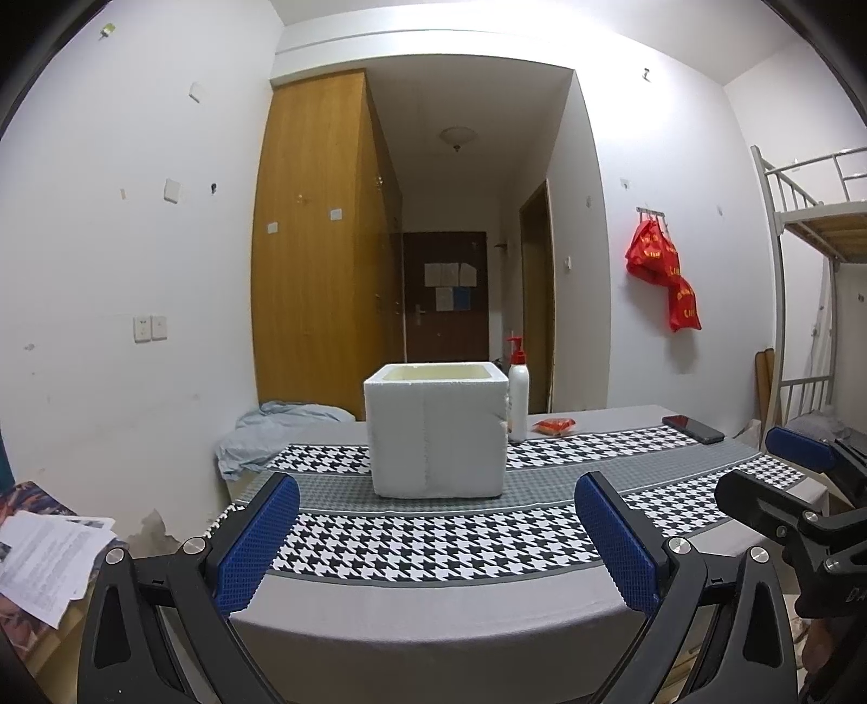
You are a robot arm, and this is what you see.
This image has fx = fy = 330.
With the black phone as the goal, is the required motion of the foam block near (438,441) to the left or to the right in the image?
right
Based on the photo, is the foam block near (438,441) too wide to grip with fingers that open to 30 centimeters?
no
